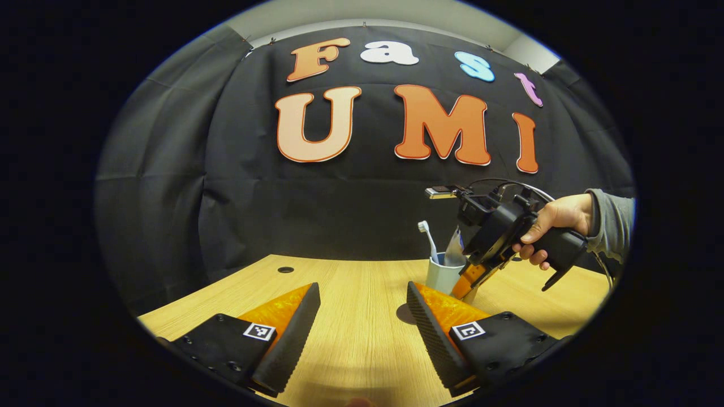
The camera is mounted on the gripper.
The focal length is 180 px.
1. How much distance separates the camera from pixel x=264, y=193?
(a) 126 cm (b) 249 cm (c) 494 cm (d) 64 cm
(d) 64 cm
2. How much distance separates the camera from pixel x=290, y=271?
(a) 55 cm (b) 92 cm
(a) 55 cm
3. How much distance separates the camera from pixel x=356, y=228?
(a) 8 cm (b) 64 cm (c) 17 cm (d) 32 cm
(b) 64 cm
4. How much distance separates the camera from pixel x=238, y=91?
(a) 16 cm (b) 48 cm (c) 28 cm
(b) 48 cm
